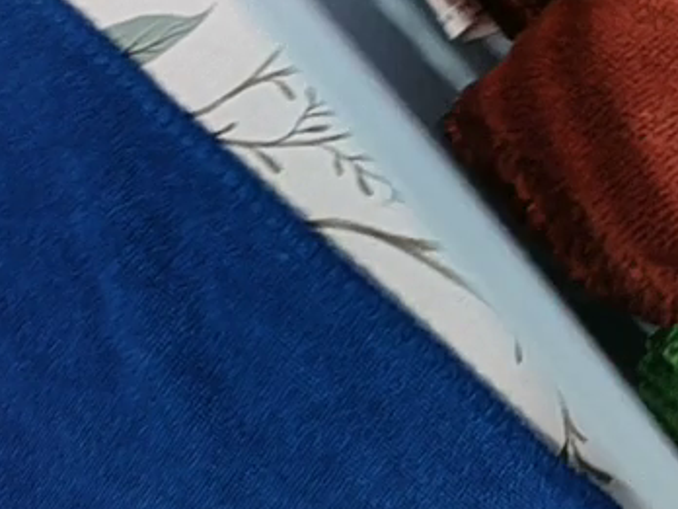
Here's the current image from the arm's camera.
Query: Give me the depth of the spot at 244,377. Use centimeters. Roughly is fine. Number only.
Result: 15
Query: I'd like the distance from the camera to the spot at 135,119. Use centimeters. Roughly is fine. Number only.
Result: 15
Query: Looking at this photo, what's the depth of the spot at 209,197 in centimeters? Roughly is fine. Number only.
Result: 15
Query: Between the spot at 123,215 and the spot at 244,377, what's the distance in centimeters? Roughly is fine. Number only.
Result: 5
